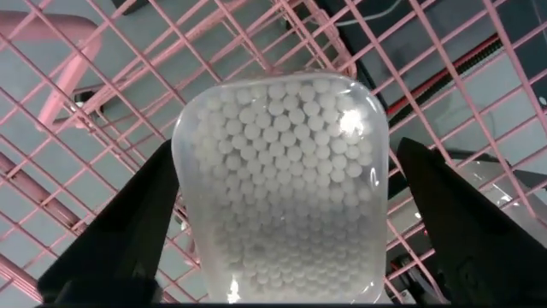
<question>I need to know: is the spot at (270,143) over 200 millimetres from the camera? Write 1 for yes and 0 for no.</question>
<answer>0</answer>
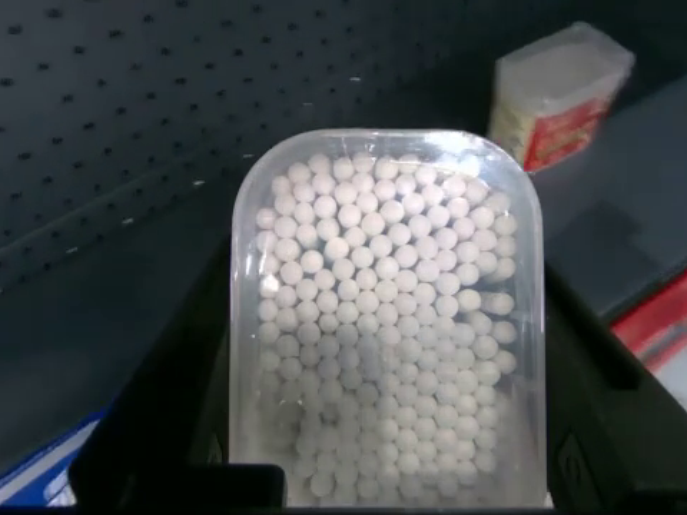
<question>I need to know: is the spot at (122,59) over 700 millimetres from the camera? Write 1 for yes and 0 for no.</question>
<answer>0</answer>
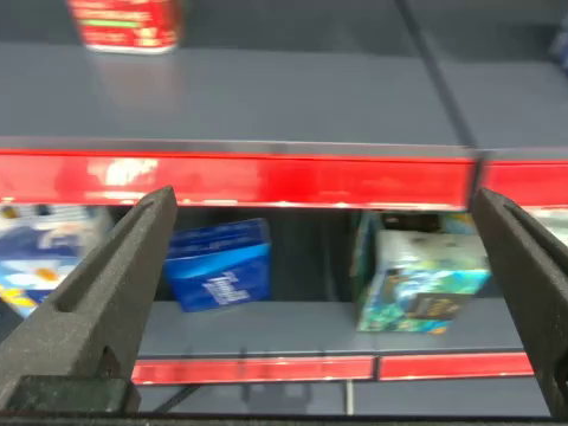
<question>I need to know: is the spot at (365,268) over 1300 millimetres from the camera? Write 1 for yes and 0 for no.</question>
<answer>0</answer>
